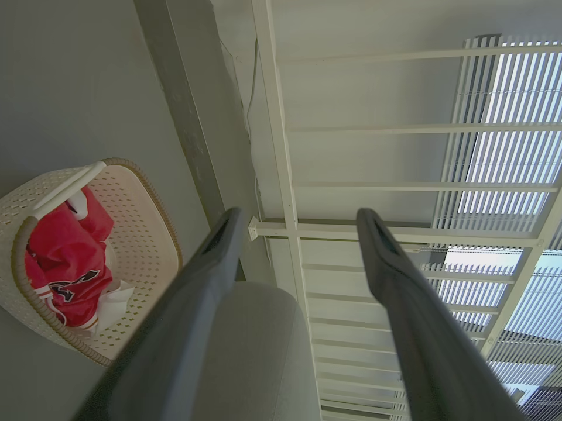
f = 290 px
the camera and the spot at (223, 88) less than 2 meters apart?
Yep
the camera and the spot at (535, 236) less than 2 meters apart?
Yep
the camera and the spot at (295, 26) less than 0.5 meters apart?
Nope
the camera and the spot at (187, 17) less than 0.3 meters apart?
Nope
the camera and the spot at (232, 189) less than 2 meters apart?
Yep
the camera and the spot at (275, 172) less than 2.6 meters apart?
Yep
